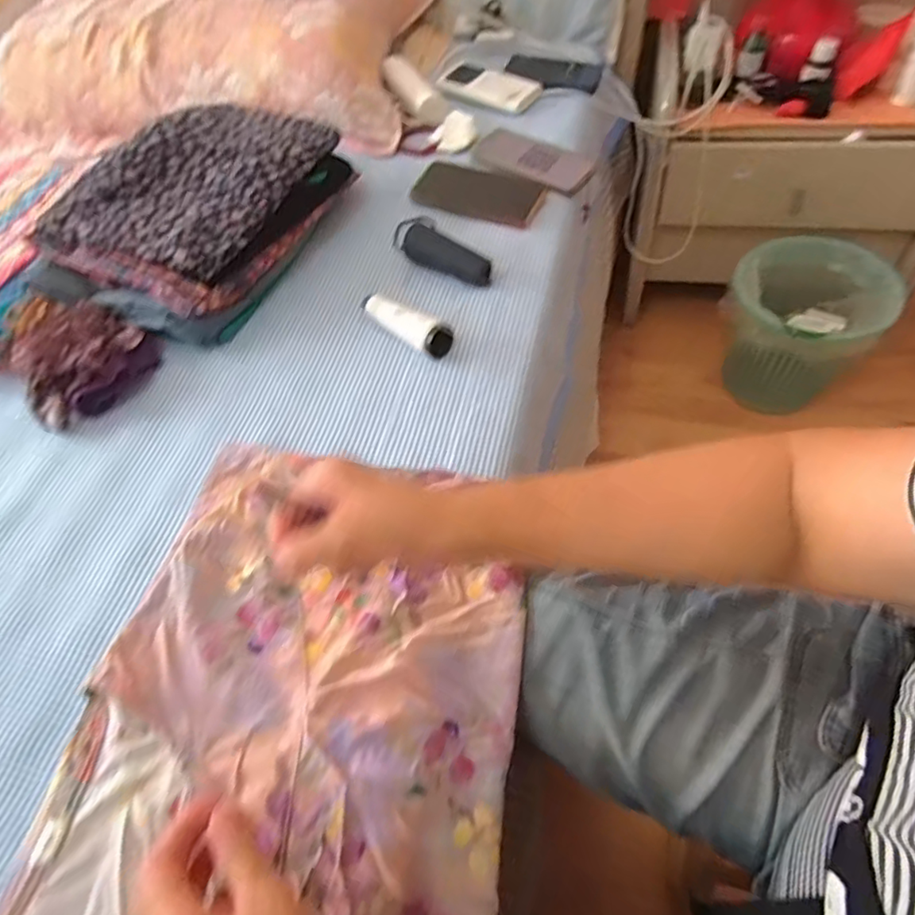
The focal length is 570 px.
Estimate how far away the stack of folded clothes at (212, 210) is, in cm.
64.9
